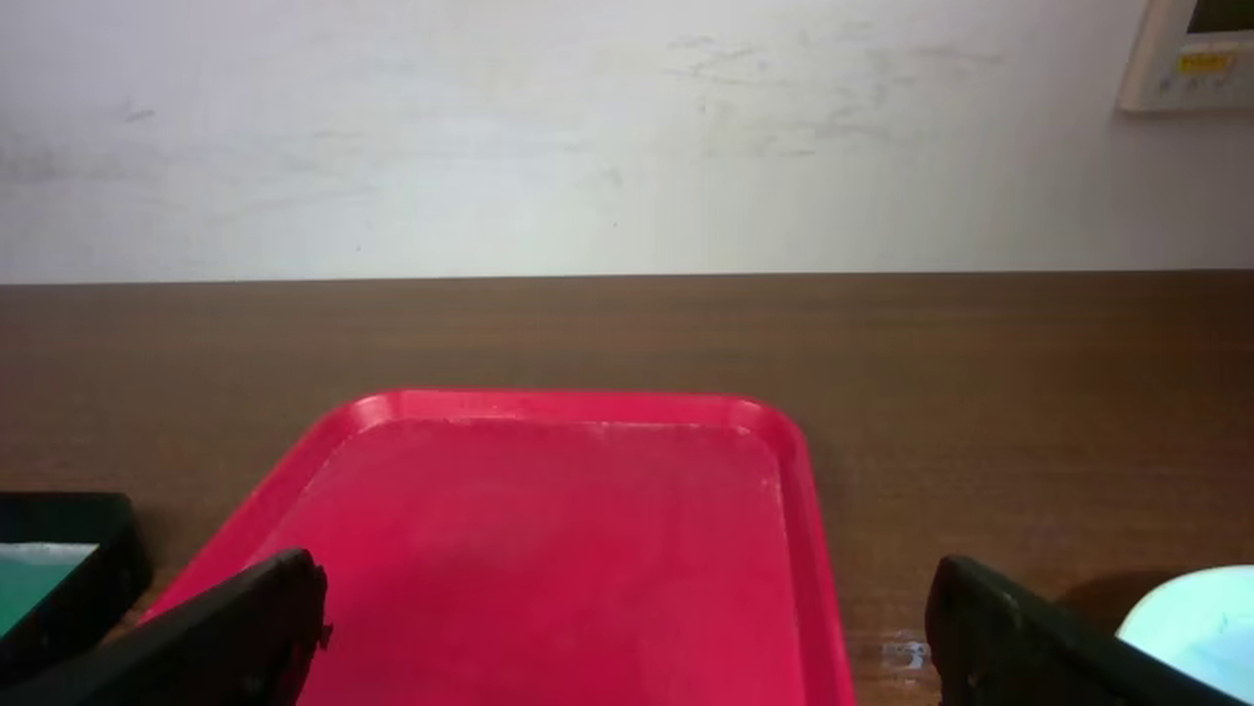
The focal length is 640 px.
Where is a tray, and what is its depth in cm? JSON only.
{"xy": [563, 538], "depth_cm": 32.8}
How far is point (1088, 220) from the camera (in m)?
0.57
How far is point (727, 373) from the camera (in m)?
0.46
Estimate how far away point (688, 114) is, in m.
0.56
